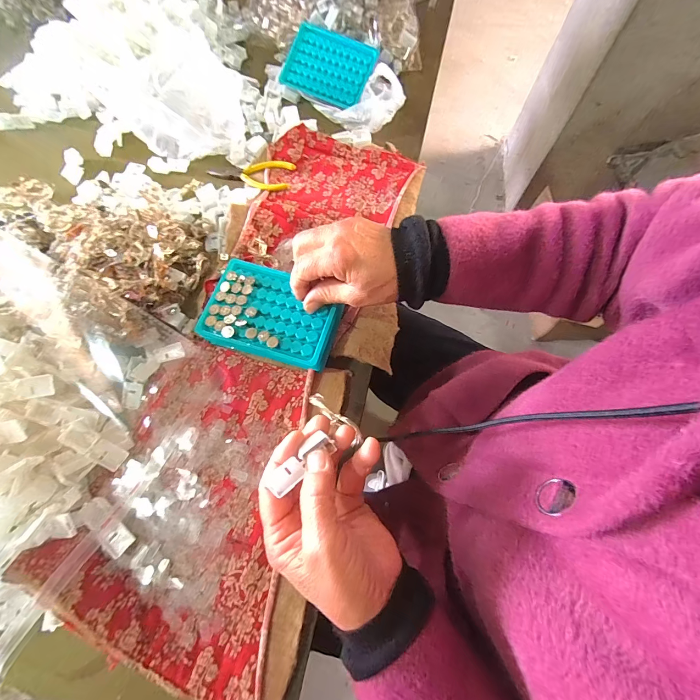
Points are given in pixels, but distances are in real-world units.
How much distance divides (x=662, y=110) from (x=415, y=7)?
0.881 metres

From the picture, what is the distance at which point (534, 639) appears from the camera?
184 mm

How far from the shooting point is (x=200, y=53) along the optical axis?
0.463 meters

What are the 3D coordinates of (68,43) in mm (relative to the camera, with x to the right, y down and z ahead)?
(-421, -457, 486)

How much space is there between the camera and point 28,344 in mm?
314

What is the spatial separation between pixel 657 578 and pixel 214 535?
1.007 ft

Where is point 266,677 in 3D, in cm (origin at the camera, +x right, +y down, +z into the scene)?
(-6.5, 25.3, 25.2)

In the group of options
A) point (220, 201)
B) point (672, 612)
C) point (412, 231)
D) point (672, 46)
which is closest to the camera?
point (672, 612)

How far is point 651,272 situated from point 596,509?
18.9cm

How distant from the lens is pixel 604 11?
2.823 ft

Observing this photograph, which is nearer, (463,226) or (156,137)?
(463,226)

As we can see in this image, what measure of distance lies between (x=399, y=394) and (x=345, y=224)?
17.59 inches

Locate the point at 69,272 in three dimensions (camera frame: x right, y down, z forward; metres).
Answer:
(-0.280, -0.078, 0.325)

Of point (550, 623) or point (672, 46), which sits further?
point (672, 46)

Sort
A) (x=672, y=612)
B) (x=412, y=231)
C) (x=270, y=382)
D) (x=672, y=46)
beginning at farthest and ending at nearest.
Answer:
(x=672, y=46) > (x=270, y=382) > (x=412, y=231) > (x=672, y=612)

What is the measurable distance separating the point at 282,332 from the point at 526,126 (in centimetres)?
135.9

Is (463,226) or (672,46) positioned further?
(672,46)

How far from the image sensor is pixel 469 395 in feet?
1.337

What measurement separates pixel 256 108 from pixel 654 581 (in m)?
0.666

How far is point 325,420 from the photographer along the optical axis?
0.843 feet

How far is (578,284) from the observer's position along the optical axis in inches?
11.50

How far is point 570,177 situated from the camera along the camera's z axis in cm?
111.1

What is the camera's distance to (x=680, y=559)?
0.539ft
